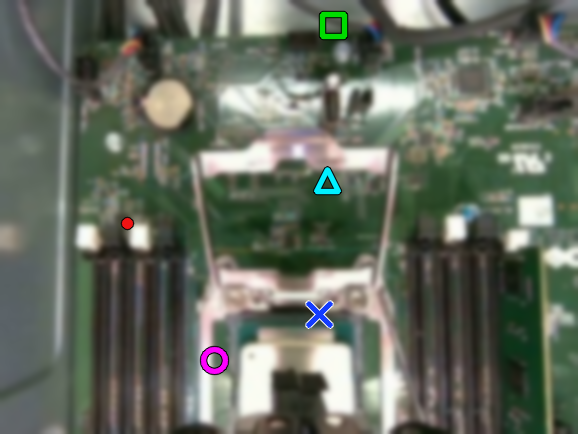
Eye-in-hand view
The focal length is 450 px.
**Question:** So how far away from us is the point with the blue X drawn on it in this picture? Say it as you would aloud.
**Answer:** Seventeen centimetres

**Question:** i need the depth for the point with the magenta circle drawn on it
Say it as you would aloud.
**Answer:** Seventeen centimetres

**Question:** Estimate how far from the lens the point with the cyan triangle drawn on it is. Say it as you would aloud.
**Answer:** Eighteen centimetres

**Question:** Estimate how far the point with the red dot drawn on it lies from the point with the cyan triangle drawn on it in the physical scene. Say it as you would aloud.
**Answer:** Eight centimetres

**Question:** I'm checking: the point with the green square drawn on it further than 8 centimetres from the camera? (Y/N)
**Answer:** Y

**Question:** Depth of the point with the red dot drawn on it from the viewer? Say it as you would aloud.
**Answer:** Eighteen centimetres

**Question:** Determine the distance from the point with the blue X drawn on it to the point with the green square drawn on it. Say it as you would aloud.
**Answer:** Twelve centimetres

